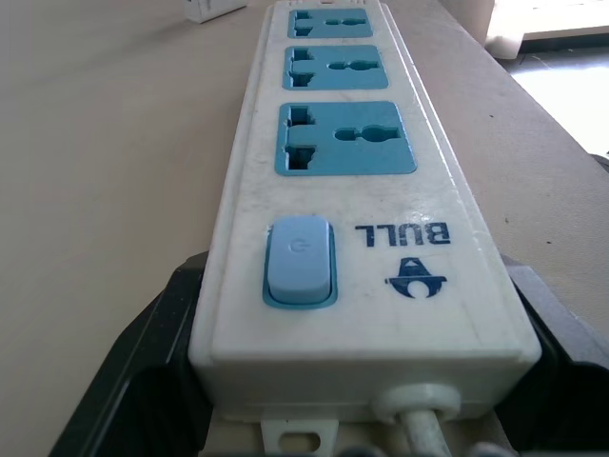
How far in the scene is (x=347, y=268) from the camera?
0.067 meters

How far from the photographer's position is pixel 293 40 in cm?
13.8

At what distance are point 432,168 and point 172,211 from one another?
0.086 m

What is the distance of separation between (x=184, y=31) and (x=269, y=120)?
0.180 metres

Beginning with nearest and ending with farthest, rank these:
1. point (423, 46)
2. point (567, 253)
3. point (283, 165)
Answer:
point (283, 165), point (567, 253), point (423, 46)

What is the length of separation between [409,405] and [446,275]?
23 millimetres

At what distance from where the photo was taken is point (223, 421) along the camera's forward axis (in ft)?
0.261

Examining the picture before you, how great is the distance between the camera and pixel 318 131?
94mm

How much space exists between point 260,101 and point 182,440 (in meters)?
0.085

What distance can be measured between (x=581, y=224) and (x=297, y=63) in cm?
10.5

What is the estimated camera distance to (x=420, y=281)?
65 millimetres

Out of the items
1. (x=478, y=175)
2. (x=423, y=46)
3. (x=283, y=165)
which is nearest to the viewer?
(x=283, y=165)

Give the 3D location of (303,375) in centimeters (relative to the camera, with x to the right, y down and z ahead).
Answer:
(0.0, 2.3, 6.0)

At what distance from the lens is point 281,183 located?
82 millimetres

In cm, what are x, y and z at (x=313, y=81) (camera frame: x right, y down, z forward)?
(0.3, -4.5, 11.4)

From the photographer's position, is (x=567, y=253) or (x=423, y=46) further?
(x=423, y=46)

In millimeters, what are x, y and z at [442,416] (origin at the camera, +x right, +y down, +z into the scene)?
(24, 32, 65)

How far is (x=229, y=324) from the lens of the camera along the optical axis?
6.1 cm

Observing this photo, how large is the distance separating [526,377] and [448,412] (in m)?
0.014

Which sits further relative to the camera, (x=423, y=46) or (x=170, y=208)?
(x=423, y=46)

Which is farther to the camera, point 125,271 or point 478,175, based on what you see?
point 478,175

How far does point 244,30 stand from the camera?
0.765ft

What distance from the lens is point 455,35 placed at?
0.217 m
